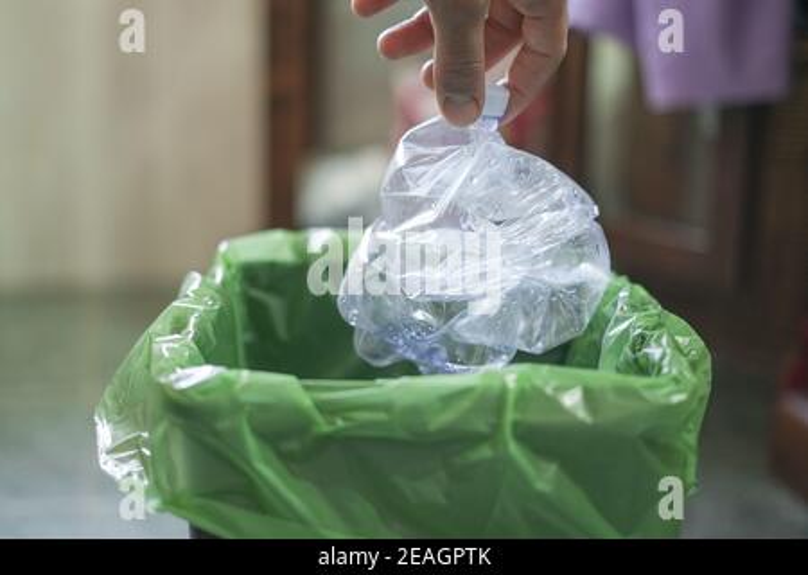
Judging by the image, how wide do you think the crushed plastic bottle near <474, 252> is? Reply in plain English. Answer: Approximately 13.4 cm.
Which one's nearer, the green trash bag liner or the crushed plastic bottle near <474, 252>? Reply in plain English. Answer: The green trash bag liner is closest.
